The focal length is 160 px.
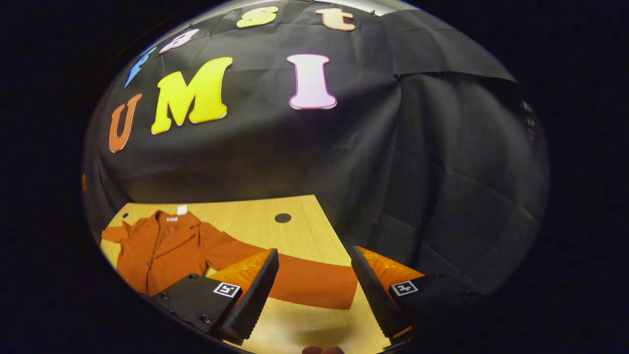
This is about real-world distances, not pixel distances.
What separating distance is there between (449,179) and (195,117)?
0.997 meters

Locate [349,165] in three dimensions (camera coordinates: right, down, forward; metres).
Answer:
(0.150, -0.078, 0.678)

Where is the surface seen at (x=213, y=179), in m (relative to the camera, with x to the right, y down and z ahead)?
(-0.408, -0.009, 0.536)

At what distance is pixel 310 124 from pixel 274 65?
327mm

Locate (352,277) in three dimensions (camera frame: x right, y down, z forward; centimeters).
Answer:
(7.9, 23.5, 27.7)

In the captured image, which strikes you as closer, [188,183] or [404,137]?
[188,183]

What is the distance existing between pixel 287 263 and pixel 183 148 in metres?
0.585

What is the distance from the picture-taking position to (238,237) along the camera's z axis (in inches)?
15.55

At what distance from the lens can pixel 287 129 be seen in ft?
1.808

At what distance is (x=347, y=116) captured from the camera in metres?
0.595

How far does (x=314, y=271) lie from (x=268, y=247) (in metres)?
0.145

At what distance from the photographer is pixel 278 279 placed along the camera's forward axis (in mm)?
271

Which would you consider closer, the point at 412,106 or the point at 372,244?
the point at 412,106

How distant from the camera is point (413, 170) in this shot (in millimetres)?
601

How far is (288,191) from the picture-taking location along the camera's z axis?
0.653 metres

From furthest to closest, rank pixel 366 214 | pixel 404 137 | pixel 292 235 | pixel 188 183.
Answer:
pixel 366 214
pixel 404 137
pixel 188 183
pixel 292 235

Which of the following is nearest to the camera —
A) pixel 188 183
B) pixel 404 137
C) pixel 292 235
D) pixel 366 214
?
pixel 292 235

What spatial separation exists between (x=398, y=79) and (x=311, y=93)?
18.85 inches

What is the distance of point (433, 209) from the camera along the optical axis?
0.515m

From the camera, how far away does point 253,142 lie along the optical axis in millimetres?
532

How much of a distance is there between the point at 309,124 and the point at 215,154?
1.254 feet

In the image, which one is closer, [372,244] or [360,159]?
[360,159]

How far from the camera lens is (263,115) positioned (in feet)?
1.656
